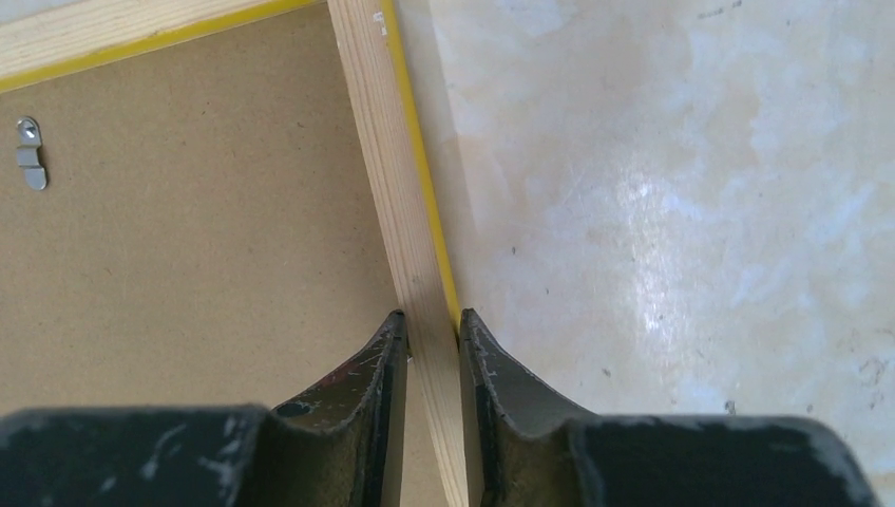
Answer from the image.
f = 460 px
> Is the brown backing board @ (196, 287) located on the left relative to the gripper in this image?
Yes.
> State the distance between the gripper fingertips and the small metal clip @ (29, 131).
Around 152 mm.
